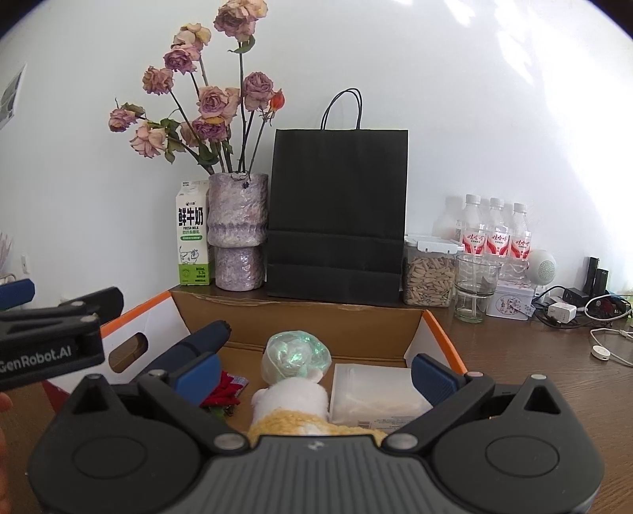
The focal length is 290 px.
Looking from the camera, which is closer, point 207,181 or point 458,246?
point 458,246

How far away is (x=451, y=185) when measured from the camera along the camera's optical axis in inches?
22.25

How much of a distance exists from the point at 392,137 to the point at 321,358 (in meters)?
0.402

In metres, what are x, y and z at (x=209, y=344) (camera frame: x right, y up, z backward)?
(-0.105, -0.058, -0.273)

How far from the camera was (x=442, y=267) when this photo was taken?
1.678 feet

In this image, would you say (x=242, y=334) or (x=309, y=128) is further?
(x=309, y=128)

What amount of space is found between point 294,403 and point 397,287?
0.380 meters

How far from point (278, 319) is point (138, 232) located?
0.635 m

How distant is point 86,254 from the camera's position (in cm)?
79.7

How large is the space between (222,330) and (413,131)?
1.798 ft

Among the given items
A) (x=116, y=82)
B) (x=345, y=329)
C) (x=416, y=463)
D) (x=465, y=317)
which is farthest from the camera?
(x=116, y=82)

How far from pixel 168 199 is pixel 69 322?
71.4 centimetres

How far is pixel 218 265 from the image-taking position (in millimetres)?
601

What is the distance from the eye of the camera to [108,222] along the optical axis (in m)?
0.743

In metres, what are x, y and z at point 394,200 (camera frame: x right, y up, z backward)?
(0.135, 0.148, -0.487)

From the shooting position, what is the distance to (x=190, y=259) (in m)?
0.610

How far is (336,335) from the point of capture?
348 mm

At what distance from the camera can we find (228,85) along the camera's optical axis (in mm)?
576

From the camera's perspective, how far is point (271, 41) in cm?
52.8

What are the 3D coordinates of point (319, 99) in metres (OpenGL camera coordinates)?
(0.006, 0.413, -0.558)

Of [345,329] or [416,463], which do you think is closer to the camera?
[416,463]

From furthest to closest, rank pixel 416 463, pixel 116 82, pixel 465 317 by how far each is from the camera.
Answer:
pixel 116 82 → pixel 465 317 → pixel 416 463
